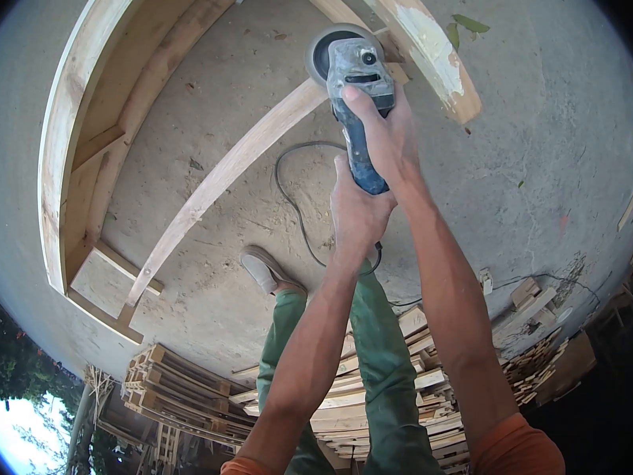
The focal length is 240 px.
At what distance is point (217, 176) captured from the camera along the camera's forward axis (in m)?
0.399

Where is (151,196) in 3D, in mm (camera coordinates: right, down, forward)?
(-494, -125, 599)

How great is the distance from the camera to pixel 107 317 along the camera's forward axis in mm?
607

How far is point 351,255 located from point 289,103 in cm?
23.7

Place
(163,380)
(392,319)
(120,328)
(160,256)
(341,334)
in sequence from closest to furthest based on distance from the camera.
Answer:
(341,334) < (392,319) < (160,256) < (120,328) < (163,380)

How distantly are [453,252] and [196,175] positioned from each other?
60.9 centimetres

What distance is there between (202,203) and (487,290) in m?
0.981

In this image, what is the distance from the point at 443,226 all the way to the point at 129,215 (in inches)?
34.58

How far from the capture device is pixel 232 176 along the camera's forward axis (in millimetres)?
402

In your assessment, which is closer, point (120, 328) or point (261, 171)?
point (261, 171)

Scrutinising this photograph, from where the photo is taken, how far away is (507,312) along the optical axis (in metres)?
0.988

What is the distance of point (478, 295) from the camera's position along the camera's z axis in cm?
24.1

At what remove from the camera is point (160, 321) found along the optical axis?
1.109 meters

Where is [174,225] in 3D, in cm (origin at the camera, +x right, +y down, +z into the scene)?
(-31.1, -2.6, 47.0)

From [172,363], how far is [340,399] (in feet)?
3.758

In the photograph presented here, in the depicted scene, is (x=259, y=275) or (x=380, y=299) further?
(x=259, y=275)

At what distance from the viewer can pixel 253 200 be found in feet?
2.075

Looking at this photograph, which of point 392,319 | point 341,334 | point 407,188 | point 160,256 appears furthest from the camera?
point 160,256

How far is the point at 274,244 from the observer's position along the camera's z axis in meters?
0.729

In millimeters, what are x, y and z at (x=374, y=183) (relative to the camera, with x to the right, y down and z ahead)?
(73, -68, 296)

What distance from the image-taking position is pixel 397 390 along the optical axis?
334 millimetres

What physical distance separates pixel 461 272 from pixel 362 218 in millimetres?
138

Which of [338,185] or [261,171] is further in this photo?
[261,171]
